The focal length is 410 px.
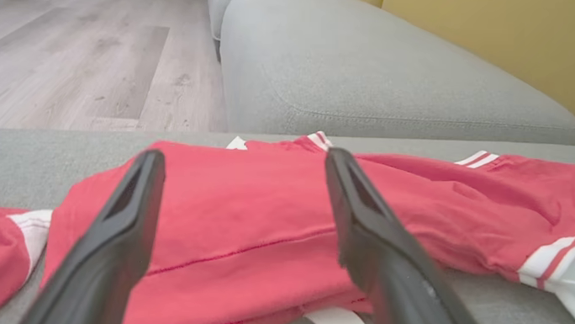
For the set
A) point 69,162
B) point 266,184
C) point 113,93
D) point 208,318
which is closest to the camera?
point 208,318

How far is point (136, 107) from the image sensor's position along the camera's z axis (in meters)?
1.269

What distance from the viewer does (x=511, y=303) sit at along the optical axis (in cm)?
25.7

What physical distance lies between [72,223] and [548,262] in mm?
271

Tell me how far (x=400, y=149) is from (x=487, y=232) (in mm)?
192

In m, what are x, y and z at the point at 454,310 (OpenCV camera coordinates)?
(0.026, 0.023, 0.070)

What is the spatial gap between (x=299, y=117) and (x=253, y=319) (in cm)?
42.6

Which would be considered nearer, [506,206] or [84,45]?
[506,206]

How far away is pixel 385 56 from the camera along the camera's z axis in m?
0.782

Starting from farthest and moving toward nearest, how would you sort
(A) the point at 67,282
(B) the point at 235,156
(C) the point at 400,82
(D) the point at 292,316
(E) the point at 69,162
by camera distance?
(C) the point at 400,82 > (E) the point at 69,162 > (B) the point at 235,156 > (D) the point at 292,316 > (A) the point at 67,282

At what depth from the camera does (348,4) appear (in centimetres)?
133.6

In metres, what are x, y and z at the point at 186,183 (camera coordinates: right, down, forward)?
(-0.063, 0.014, 0.253)

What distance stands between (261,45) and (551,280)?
714mm

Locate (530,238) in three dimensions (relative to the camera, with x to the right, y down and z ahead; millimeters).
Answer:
(149, 47, 272)

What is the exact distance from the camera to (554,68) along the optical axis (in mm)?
847

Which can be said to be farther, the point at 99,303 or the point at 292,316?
the point at 292,316

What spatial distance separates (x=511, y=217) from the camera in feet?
0.948

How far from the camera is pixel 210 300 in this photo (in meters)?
0.201

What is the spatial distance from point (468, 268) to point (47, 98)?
52.45 inches

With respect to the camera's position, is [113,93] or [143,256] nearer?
[143,256]

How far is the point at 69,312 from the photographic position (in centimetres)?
6.1

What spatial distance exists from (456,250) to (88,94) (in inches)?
51.85

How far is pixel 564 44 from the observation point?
0.824 meters
